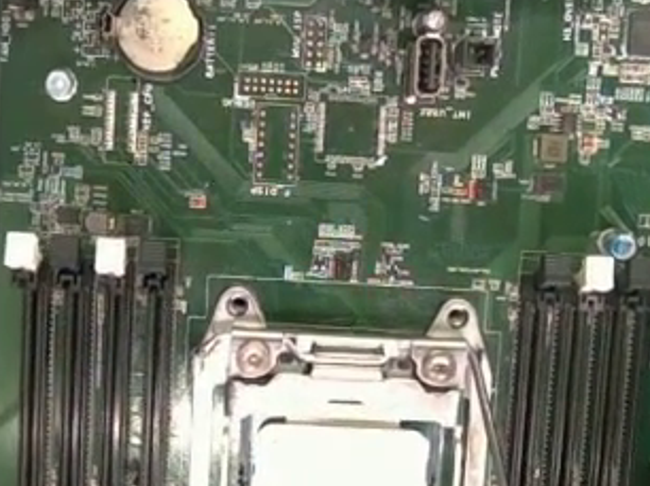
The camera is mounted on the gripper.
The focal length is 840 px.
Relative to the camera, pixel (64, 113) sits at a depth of 0.210 meters.
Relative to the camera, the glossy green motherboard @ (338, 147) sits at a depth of 0.214 meters.
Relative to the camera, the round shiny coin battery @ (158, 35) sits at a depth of 0.203 meters.
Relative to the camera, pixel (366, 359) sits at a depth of 0.212 meters.
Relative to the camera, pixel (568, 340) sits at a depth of 0.215 meters.
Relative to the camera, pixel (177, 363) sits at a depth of 0.215 meters.
